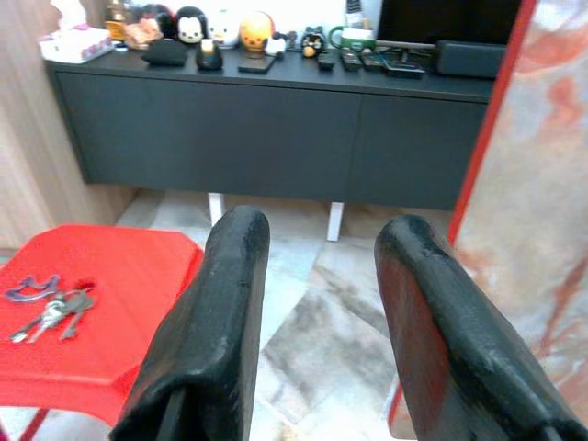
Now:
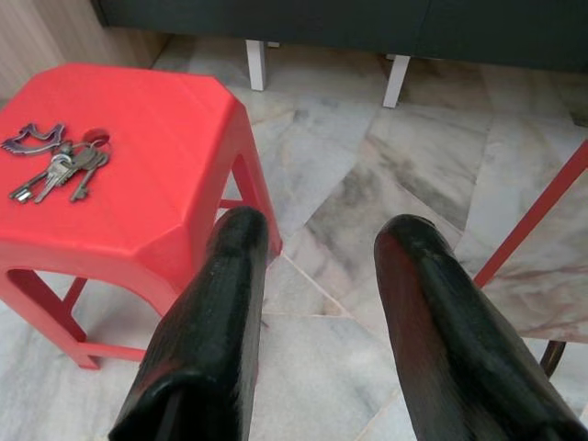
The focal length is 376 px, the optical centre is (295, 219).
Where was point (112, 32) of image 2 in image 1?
[93, 188]
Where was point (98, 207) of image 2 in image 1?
[84, 343]
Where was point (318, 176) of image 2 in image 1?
[273, 305]
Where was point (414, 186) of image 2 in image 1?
[358, 308]
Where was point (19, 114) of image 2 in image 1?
[20, 268]
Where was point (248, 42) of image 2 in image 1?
[210, 194]
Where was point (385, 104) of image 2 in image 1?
[328, 238]
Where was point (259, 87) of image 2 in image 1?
hidden
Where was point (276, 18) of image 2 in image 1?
[232, 176]
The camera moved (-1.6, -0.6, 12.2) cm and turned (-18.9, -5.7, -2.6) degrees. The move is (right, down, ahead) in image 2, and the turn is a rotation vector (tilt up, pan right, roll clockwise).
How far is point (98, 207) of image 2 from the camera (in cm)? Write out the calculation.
Same point in image 1: (84, 343)
Lens distortion: small
Corrected for the turn = (84, 343) rotated by (18.9, 5.7, 2.6) degrees = (137, 204)
Shift in x = 137 - 98 = 39 px
Pixels from centre = 137 - 295 = -158 px
Depth = (focal length * move right - pixels from centre * move ahead) / shift = (376 * (-1.6) - (-158) * 12.2) / 39 = (-601.6 - (-1927.6)) / 39 = 1326 / 39 = 34.0 cm
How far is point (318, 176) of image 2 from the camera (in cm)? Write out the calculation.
Same point in image 1: (273, 305)
Lens distortion: small
Corrected for the turn = (273, 305) rotated by (18.9, 5.7, 2.6) degrees = (310, 179)
Shift in x = 310 - 318 = -8 px, too small to triangulate
Depth ≈ 94.0 cm
